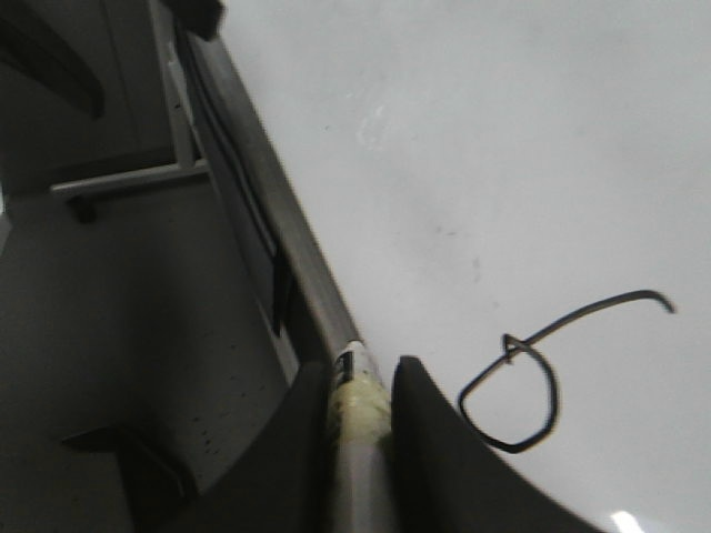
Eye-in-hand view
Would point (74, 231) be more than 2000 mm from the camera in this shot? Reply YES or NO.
NO
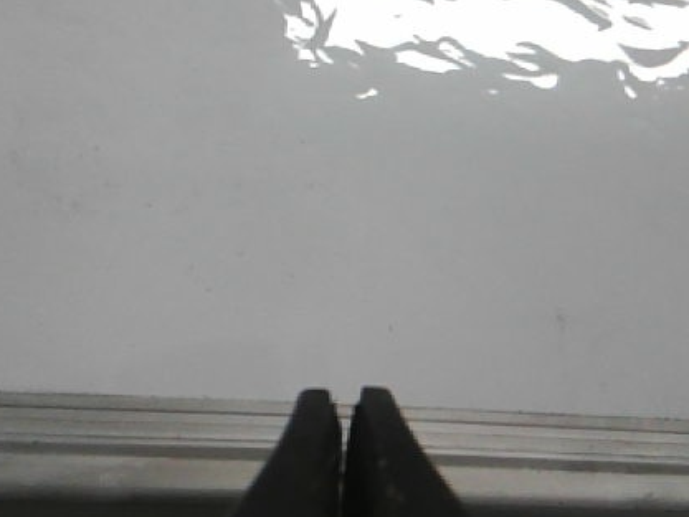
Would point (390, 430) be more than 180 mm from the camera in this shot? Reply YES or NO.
NO
